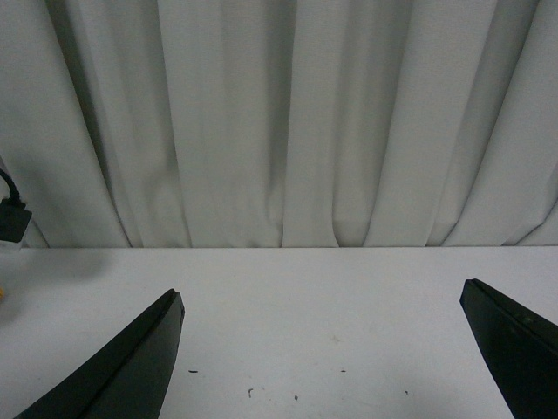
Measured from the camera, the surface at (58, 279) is forty-eight centimetres away.
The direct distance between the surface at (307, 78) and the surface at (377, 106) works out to ten centimetres.
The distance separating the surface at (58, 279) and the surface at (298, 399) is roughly thirty-seven centimetres.
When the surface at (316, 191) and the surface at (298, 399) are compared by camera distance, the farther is the surface at (316, 191).
